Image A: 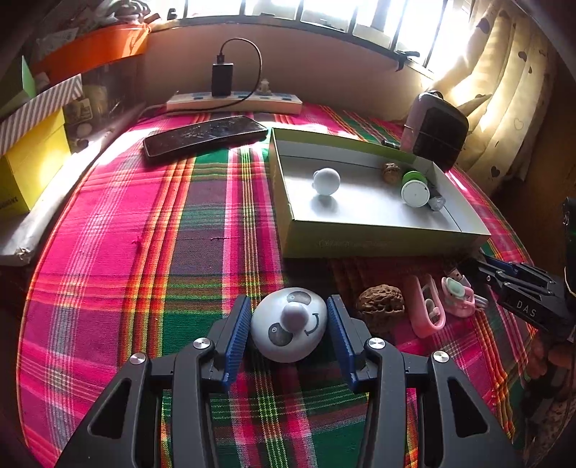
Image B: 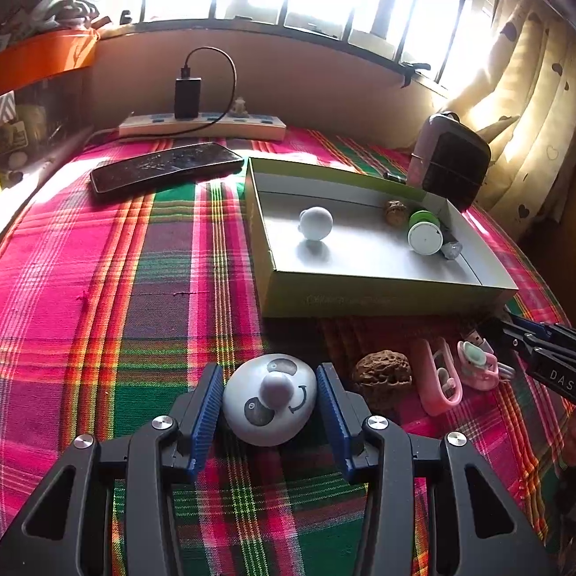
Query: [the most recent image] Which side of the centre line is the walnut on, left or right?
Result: right
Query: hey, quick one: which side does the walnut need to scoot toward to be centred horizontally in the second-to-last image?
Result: left
